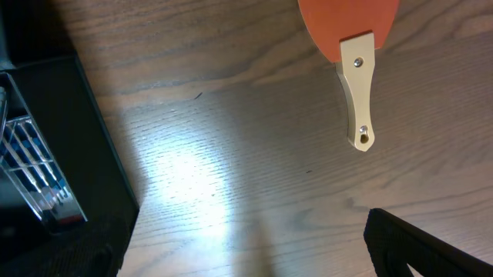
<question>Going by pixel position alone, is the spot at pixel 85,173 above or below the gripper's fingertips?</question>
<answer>above</answer>
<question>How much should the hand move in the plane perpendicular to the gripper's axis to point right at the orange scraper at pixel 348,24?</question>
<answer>right by 9.5 centimeters; up by 7.1 centimeters</answer>
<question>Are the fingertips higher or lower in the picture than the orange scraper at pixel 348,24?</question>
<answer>lower</answer>
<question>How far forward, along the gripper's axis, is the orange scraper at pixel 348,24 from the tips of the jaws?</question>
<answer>18.1 centimeters</answer>
